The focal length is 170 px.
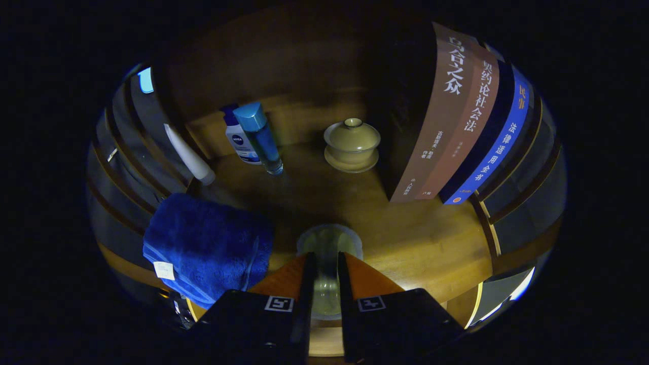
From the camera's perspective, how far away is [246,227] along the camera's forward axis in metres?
0.159

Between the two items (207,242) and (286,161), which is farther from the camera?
(286,161)

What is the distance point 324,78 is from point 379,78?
8.5 centimetres

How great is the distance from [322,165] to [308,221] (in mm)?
115

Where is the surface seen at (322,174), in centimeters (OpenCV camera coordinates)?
(-0.9, -2.8, 26.5)

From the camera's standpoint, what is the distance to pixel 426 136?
11.9 cm

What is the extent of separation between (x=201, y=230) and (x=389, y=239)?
0.232 meters

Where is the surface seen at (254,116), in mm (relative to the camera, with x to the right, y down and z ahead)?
(-89, -100, 167)

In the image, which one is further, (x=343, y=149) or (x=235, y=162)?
(x=235, y=162)

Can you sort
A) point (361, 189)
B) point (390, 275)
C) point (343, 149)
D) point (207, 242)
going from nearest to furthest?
point (207, 242) → point (390, 275) → point (343, 149) → point (361, 189)

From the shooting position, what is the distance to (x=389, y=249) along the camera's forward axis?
185mm

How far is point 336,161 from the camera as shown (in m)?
0.253

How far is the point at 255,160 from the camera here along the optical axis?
280 mm

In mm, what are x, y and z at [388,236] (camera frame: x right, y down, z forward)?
(77, 69, 195)

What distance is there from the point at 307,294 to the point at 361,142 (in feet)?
0.669

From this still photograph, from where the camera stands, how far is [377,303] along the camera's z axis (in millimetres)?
56

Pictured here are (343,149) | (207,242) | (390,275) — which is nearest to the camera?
(207,242)

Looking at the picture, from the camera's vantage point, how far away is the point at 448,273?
147 millimetres

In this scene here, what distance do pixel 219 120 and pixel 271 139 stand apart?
5.41 inches

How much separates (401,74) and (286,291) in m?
0.220

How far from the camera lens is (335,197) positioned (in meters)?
0.237

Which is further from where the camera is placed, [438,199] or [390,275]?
[438,199]

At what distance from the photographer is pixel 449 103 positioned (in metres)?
0.085
